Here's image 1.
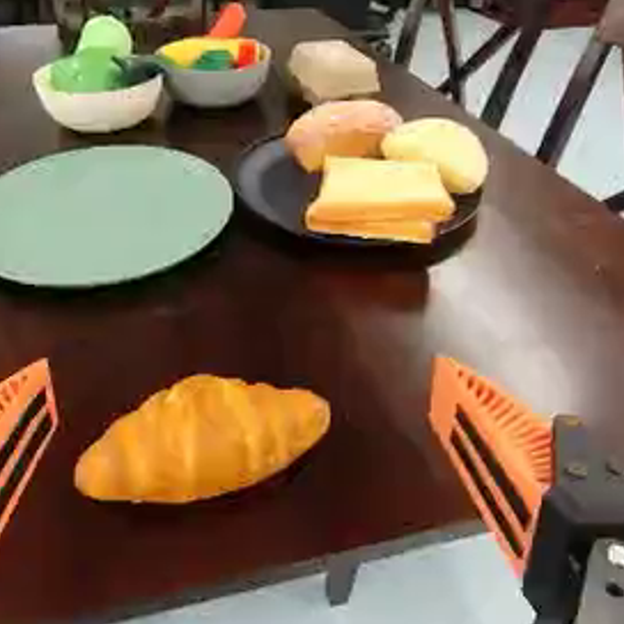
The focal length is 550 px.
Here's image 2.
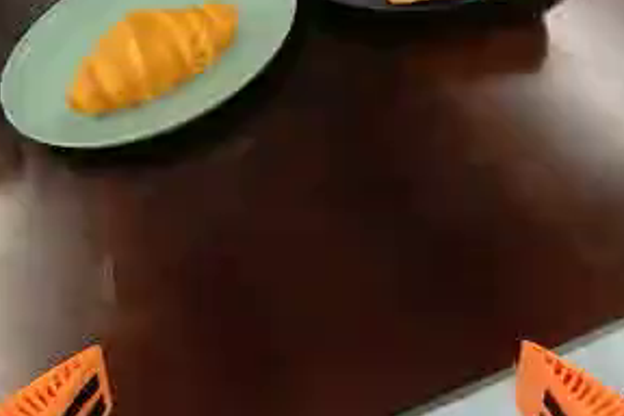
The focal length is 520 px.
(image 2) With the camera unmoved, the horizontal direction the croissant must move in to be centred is right.
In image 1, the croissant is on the left.
